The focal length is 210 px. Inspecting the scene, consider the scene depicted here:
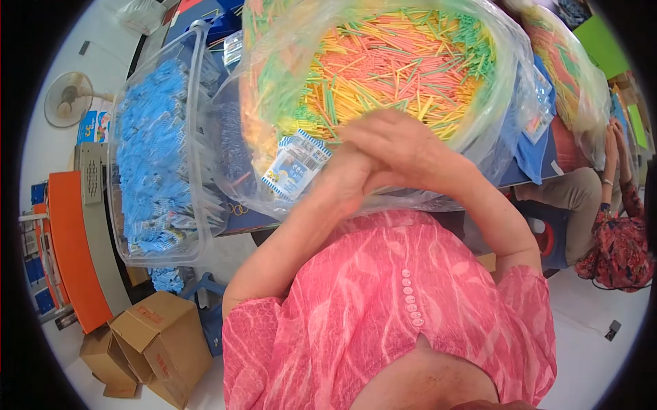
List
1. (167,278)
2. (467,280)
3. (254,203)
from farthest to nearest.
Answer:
(167,278), (254,203), (467,280)

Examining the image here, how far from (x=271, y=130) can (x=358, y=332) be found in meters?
0.31

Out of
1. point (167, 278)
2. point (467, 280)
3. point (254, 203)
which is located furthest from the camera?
point (167, 278)

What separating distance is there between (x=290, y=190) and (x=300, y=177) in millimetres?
26

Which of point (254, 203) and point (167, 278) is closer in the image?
point (254, 203)

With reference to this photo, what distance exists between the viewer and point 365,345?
162 millimetres

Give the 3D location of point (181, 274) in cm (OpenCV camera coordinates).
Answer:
(-94.1, 39.3, 92.4)

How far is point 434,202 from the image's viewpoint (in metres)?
0.33

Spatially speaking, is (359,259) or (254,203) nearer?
(359,259)

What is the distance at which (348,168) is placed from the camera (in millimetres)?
239

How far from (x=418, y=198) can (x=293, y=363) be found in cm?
29.5

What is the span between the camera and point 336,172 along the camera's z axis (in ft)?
0.80

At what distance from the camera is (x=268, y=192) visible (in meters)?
0.36

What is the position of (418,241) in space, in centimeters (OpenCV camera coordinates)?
(10.8, 4.9, 28.2)

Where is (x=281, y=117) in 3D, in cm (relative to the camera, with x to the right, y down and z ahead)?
(-9.7, -14.6, 31.1)

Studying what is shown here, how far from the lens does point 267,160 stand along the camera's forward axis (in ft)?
1.12

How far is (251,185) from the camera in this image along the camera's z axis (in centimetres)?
34.9

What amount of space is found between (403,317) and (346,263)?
0.10m

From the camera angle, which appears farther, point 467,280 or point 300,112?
point 300,112

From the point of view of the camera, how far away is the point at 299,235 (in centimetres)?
25.4

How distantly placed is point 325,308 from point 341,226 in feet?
0.47

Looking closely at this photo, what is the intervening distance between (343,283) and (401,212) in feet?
0.52

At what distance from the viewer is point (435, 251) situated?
0.27 metres
